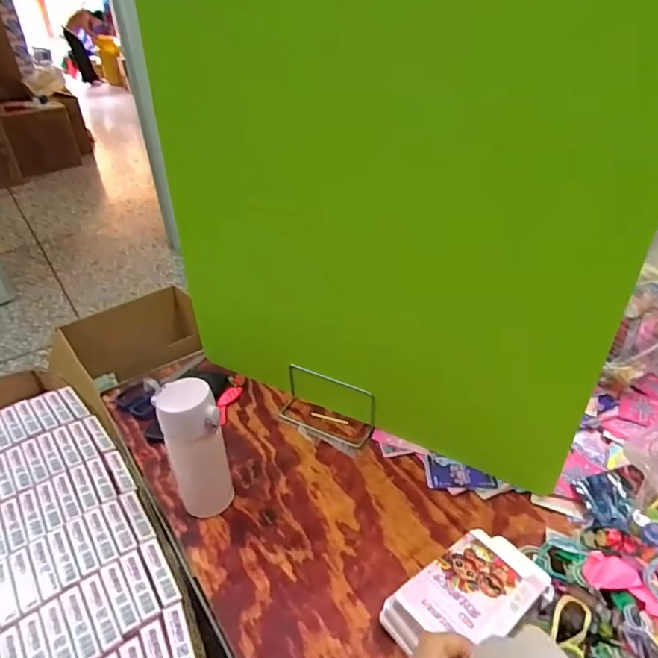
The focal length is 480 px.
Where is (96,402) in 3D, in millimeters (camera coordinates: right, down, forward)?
(-398, 126, 815)

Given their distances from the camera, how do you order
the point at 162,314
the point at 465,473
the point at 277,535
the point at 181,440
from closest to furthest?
the point at 181,440
the point at 277,535
the point at 465,473
the point at 162,314

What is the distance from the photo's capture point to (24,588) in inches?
21.27

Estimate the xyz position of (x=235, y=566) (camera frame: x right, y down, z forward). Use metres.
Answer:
(-0.113, 0.287, 0.573)

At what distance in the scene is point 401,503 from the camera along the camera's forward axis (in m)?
0.637

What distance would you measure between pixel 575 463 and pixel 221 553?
481 millimetres

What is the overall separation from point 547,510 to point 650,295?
52.8 cm

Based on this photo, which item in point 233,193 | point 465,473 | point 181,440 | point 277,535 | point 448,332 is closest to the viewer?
point 181,440

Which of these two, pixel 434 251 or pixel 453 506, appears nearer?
pixel 453 506

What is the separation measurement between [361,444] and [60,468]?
1.434 feet

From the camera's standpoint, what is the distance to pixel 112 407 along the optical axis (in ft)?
2.602

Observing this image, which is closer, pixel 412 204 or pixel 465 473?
pixel 465 473

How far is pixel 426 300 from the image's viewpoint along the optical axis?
98.2 centimetres

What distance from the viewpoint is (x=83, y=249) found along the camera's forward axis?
2.548m

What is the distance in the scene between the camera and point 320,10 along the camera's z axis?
0.896 metres

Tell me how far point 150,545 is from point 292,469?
8.18 inches

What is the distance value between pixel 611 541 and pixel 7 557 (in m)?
0.706

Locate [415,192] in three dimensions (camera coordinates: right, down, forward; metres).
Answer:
(0.176, -0.276, 0.996)

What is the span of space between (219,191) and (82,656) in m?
0.634

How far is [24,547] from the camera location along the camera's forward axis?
1.919ft

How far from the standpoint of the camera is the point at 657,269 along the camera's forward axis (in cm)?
107.4

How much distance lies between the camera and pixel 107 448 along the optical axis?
2.359ft

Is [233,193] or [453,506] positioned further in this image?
[233,193]
